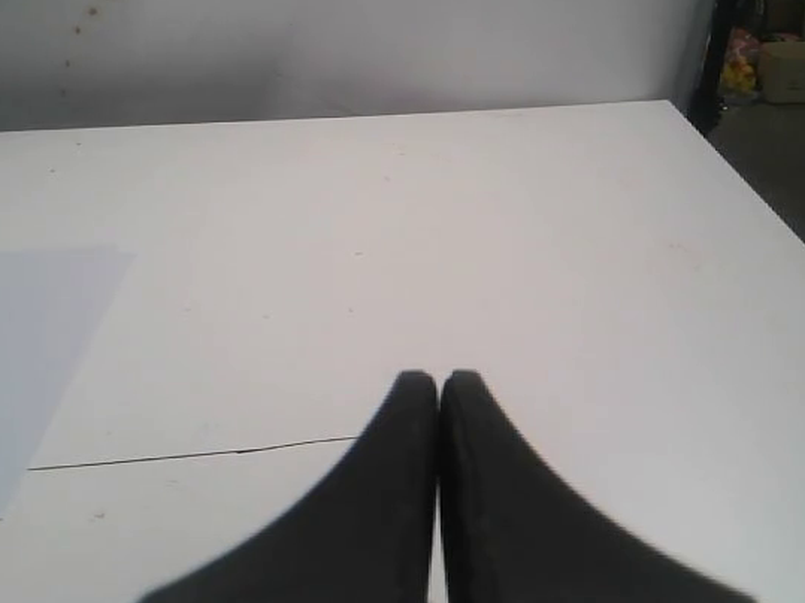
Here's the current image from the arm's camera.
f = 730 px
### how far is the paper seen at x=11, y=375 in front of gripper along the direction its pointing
25.0 cm

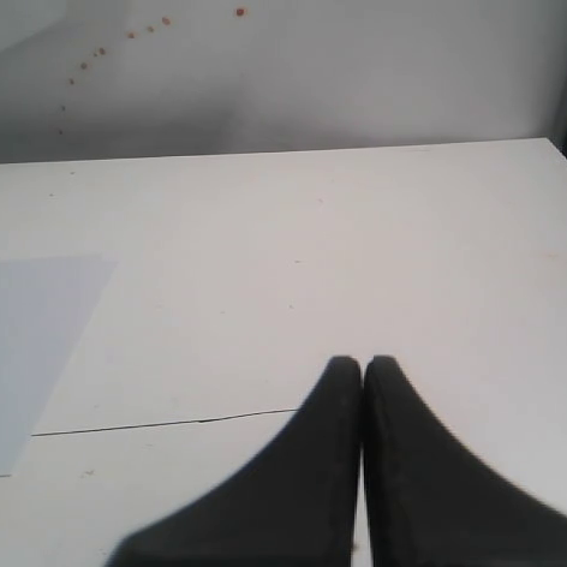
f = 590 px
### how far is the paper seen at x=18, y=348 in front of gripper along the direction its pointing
26.0 cm

